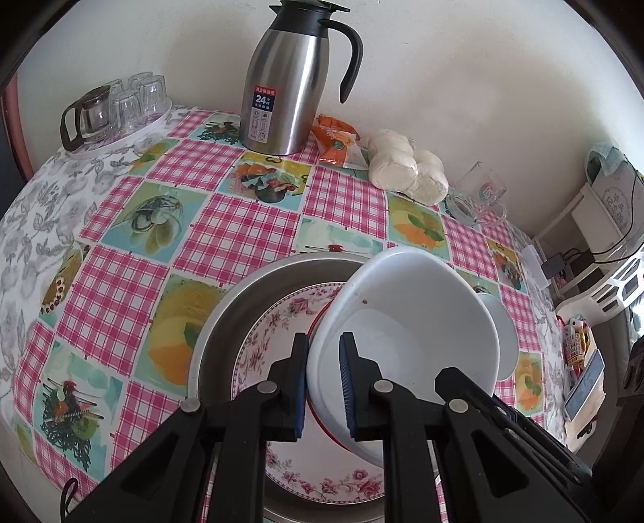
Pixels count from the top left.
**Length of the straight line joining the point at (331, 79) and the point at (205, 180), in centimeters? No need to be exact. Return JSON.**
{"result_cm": 32}

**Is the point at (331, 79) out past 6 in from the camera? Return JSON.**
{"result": true}

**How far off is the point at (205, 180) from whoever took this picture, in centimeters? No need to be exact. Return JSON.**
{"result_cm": 30}

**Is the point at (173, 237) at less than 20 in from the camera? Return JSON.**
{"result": true}

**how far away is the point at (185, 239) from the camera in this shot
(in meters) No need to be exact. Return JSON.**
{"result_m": 0.25}

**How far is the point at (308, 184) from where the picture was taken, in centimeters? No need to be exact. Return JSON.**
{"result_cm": 35}

